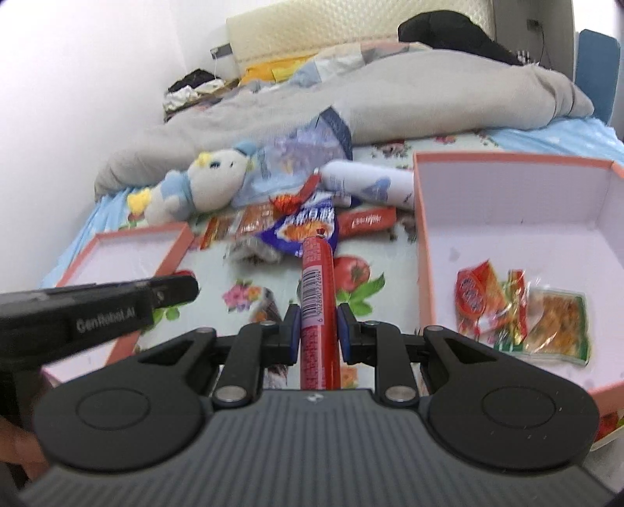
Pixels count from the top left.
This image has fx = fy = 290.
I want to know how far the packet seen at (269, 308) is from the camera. ~34.7 cm
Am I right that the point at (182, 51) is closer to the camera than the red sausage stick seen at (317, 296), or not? no
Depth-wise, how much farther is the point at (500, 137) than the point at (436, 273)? ~21.3 cm
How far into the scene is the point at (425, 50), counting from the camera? ~76.2 cm
